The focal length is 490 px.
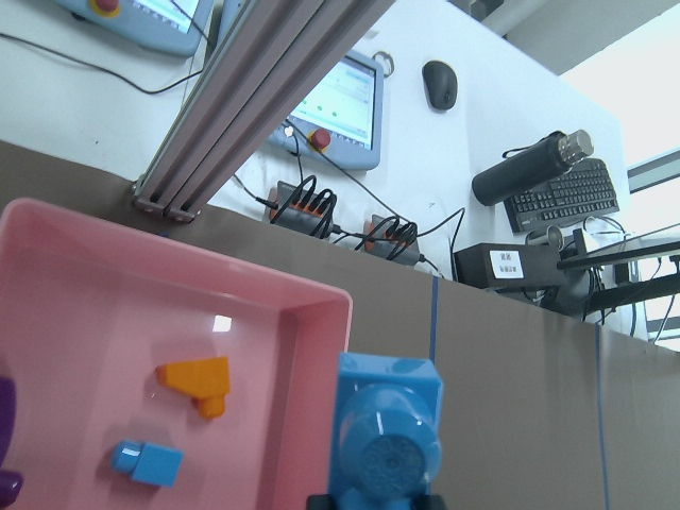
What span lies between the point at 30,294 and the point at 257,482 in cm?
29.6

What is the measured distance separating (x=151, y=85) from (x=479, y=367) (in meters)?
0.63

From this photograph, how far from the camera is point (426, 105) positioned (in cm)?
100.1

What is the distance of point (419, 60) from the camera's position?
102.5 centimetres

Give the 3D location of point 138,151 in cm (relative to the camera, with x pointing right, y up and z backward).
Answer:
(-27.0, 14.2, -66.0)

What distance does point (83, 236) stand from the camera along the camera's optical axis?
17.25 inches

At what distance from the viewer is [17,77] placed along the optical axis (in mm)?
604

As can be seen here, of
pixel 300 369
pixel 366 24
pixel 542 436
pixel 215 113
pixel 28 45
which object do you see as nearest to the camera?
pixel 366 24

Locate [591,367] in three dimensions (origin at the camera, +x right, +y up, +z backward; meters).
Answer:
(0.457, -0.199, -0.899)

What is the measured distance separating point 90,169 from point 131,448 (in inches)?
11.12

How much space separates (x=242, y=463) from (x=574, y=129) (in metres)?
1.19

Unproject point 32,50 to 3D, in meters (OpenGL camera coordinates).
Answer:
(-0.389, 0.262, -0.621)

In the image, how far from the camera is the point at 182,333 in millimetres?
525

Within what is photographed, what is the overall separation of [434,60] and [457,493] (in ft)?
2.74

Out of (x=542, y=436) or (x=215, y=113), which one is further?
(x=542, y=436)

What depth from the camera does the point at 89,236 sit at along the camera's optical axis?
43.7 cm

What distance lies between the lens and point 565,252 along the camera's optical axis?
105.7 centimetres

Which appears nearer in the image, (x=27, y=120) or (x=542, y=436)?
(x=27, y=120)

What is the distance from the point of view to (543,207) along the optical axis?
1.10m

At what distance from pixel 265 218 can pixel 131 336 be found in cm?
29.2

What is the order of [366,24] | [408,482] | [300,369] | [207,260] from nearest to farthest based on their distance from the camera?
1. [408,482]
2. [366,24]
3. [207,260]
4. [300,369]

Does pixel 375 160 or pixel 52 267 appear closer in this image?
pixel 52 267

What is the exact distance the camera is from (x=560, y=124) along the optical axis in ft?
4.15
